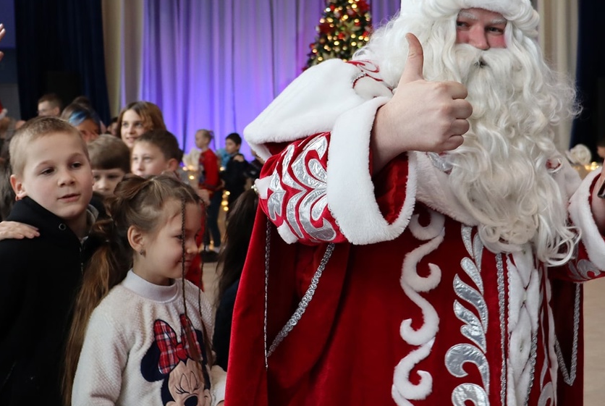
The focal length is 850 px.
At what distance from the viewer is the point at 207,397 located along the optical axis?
190cm

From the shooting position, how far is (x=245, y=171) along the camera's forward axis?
9580 mm

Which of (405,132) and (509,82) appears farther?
(509,82)

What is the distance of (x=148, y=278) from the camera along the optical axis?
1.92 meters

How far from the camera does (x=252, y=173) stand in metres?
9.22

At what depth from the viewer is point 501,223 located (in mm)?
1369

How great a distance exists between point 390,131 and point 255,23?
1106cm

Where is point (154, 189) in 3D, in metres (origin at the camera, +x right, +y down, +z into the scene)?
(-0.35, -0.03, 2.00)

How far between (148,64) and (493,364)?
10729 millimetres

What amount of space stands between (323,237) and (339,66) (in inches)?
13.7

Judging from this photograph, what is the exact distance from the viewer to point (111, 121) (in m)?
10.9

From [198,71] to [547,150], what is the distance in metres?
10.6

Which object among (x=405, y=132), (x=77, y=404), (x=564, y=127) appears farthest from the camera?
(x=564, y=127)

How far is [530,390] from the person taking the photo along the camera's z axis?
1.44m

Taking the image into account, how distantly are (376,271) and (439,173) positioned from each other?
0.19 m

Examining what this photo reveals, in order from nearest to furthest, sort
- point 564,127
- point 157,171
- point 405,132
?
1. point 405,132
2. point 157,171
3. point 564,127

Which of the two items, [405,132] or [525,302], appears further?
[525,302]

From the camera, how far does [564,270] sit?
1561mm

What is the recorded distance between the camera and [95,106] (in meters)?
10.9

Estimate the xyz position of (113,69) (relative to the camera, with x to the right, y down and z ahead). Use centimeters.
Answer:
(-249, -176, 1120)

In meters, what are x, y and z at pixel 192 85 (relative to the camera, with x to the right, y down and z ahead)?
(-1.52, -1.63, 11.79)

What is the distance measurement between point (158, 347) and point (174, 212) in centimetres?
31

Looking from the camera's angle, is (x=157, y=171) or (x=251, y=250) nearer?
(x=251, y=250)
